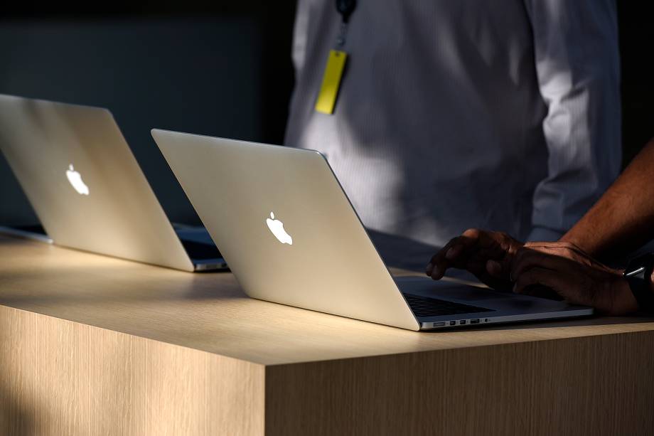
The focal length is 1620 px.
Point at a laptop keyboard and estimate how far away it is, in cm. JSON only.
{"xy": [439, 306], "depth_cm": 191.7}
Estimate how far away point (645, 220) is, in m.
2.15
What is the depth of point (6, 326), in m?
1.94
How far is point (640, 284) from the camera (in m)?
1.97
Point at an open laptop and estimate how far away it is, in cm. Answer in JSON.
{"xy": [319, 240], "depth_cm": 182.9}
